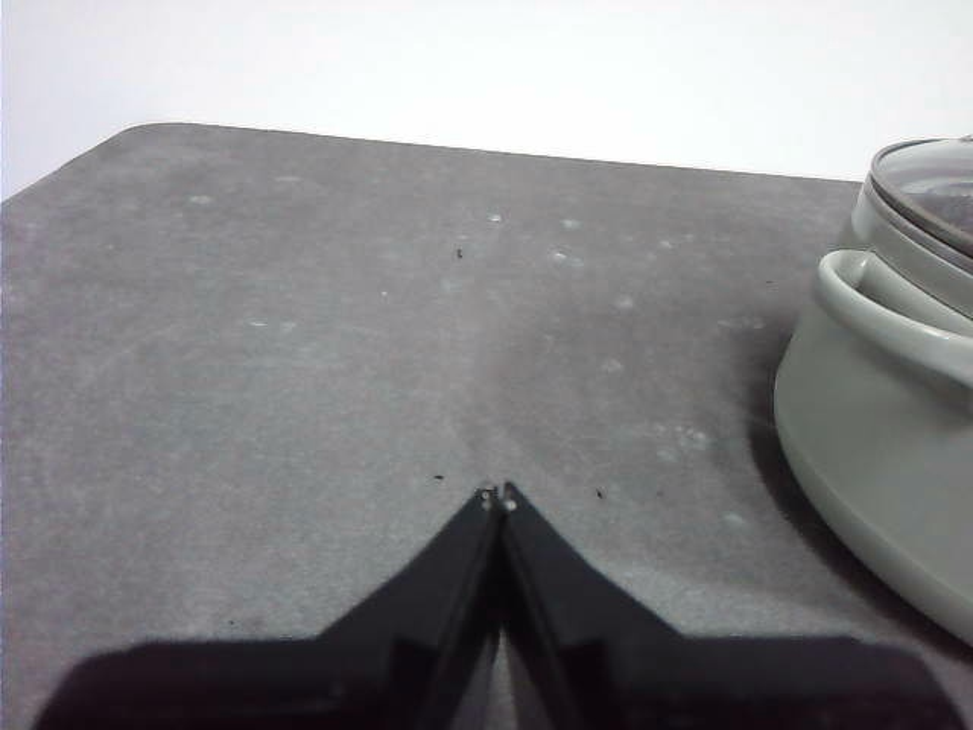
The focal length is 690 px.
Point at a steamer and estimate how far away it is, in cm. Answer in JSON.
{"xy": [882, 440], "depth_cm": 24.7}
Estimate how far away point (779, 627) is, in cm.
26.0
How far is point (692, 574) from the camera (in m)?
0.28
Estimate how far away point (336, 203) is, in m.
0.58
